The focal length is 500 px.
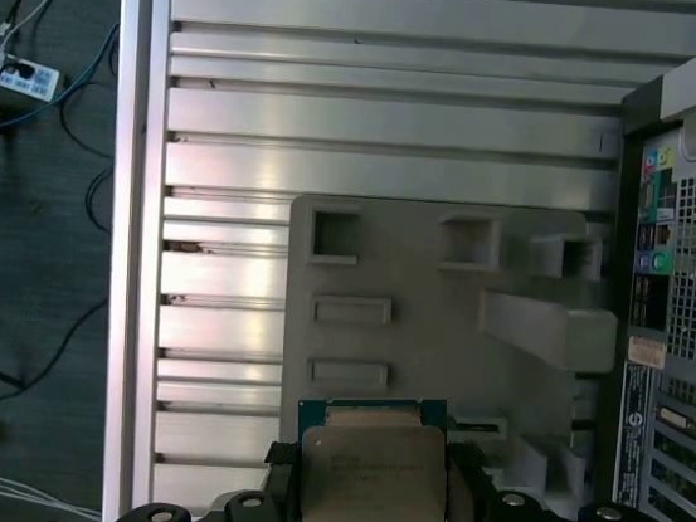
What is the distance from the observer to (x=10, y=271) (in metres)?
1.158

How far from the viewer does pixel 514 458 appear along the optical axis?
1.198 ft

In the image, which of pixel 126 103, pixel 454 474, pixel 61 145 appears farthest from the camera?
pixel 61 145

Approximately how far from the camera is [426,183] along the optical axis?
0.369 meters

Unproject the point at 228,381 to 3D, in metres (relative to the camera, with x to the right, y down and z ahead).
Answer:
(-0.089, 0.090, 0.367)

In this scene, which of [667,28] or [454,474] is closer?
[454,474]

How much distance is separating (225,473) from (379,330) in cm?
15.9

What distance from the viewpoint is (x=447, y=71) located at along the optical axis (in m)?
0.370

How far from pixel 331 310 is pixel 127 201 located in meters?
0.167

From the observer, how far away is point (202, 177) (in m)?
0.363

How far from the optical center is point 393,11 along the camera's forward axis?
366 millimetres

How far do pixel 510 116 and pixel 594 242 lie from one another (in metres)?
0.112

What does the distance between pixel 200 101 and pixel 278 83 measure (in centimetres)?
5.8

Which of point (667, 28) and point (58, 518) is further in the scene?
point (58, 518)

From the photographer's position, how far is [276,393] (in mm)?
367

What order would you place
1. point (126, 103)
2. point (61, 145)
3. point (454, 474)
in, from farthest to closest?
point (61, 145) > point (126, 103) > point (454, 474)

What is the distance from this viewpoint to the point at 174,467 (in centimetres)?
36.7

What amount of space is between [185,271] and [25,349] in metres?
1.052

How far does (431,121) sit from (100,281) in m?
1.036

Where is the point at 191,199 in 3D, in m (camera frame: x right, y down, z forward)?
(-0.114, -0.045, 0.364)

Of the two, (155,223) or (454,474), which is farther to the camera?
(155,223)

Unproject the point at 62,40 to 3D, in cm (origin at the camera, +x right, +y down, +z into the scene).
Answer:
(-66.4, -51.1, 114.8)

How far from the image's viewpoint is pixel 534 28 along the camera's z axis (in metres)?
0.370
